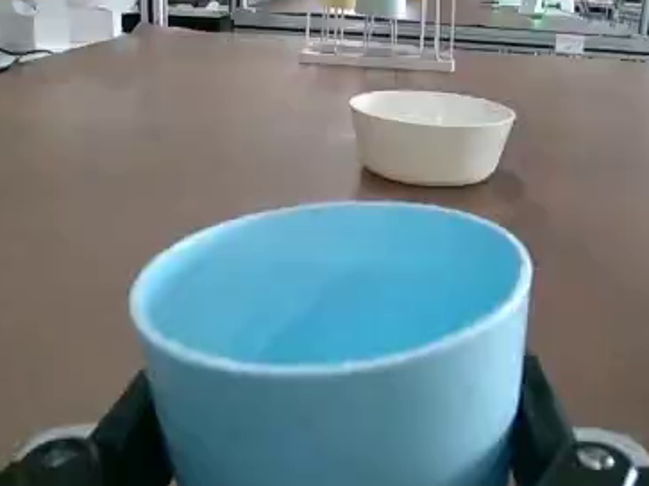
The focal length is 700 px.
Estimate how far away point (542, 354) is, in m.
0.270
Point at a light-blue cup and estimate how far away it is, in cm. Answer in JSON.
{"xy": [335, 345], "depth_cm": 16.1}
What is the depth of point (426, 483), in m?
0.106
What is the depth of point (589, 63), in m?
1.228
